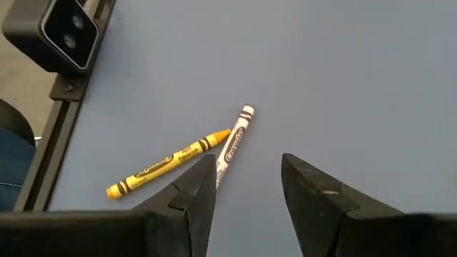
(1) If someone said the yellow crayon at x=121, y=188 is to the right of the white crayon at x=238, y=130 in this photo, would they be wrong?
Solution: Yes
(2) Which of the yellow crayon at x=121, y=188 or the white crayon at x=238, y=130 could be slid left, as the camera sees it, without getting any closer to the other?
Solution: The yellow crayon
